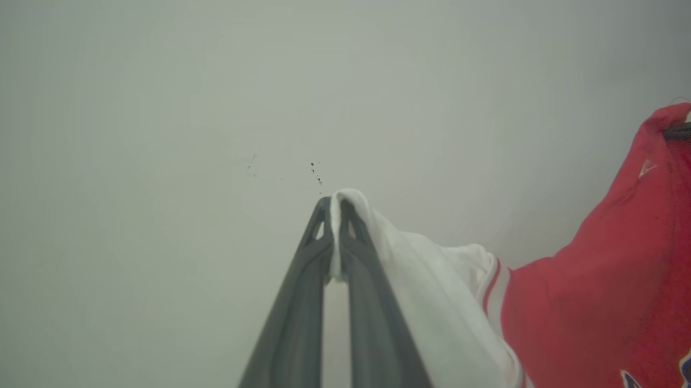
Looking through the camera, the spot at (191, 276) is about 37 centimetres away.
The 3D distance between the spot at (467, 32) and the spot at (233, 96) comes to 40 centimetres.
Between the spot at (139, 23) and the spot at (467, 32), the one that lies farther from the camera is the spot at (467, 32).
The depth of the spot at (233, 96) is 39 centimetres.
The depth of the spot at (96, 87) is 35 centimetres.
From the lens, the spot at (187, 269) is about 37 centimetres away.
